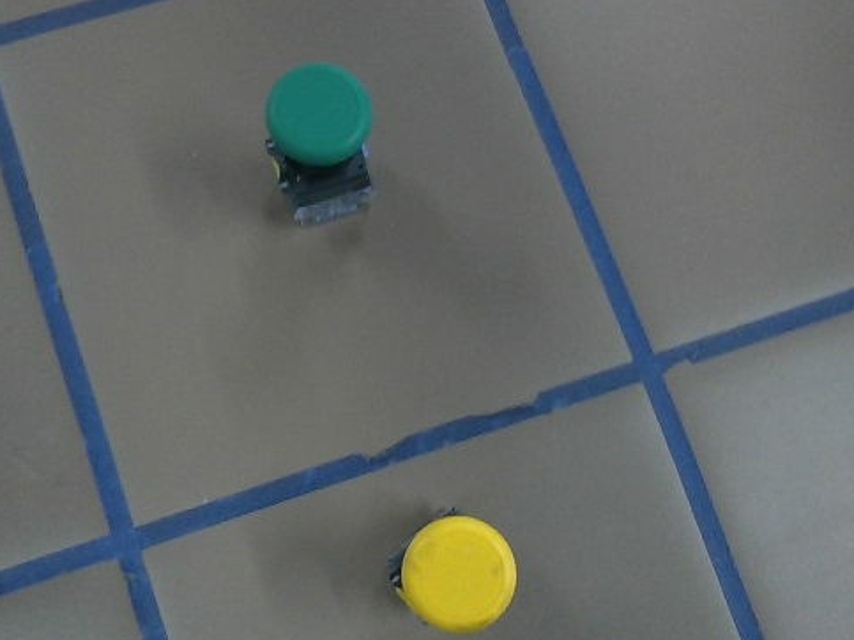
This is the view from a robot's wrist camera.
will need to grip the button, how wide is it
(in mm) 39 mm
